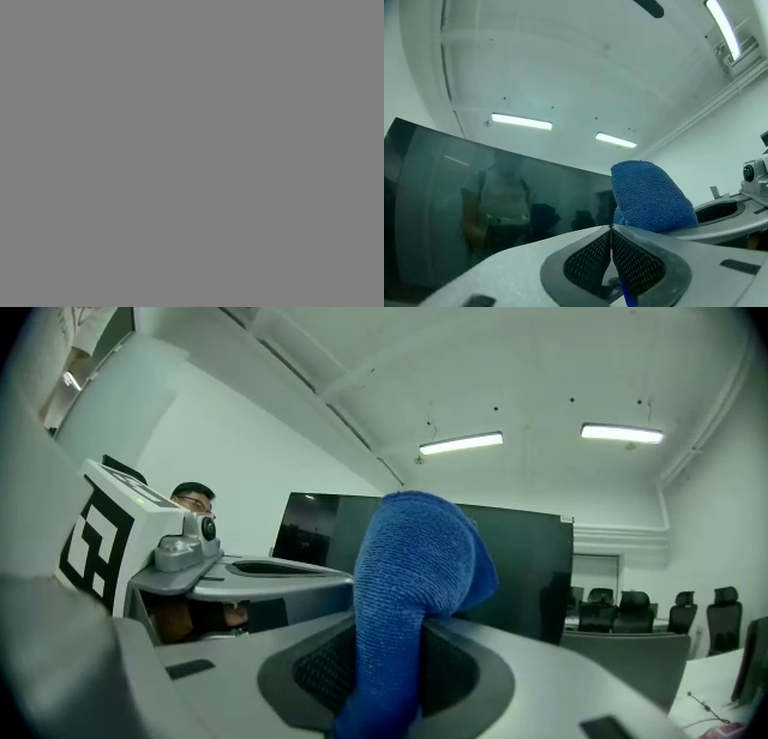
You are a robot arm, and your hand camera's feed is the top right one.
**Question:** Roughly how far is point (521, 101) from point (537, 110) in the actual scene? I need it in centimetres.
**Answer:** 41.4 cm

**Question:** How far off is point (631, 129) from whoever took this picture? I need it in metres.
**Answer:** 3.327 m

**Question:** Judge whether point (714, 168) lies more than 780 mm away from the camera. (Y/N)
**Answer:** Y

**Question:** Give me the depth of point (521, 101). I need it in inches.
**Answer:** 105.2 in

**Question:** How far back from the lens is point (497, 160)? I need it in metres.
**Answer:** 0.229 m

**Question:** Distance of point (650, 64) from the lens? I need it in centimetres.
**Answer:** 180.4 cm

